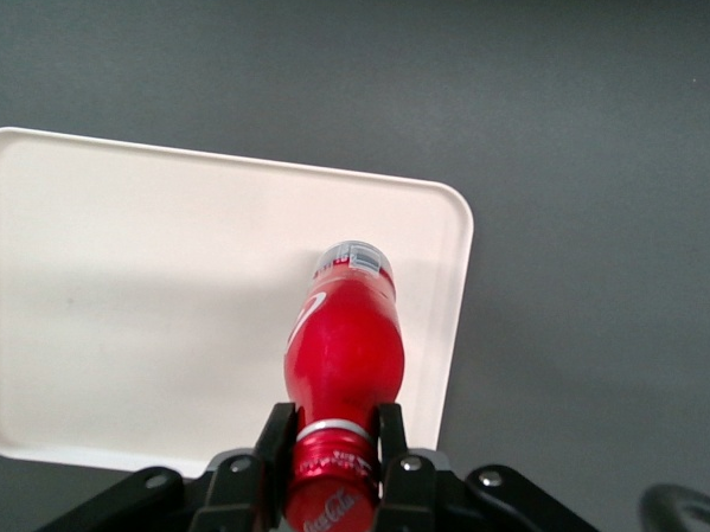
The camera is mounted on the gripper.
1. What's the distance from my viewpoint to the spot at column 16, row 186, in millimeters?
approx. 350 mm
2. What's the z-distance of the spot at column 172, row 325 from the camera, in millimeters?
approx. 370 mm
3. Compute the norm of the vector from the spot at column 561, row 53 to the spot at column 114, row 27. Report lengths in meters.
approx. 0.331 m
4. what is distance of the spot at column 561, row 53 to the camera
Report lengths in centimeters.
approx. 34.2 cm
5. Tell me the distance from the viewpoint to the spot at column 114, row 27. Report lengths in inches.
approx. 13.2 in
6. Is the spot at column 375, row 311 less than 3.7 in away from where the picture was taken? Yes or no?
no
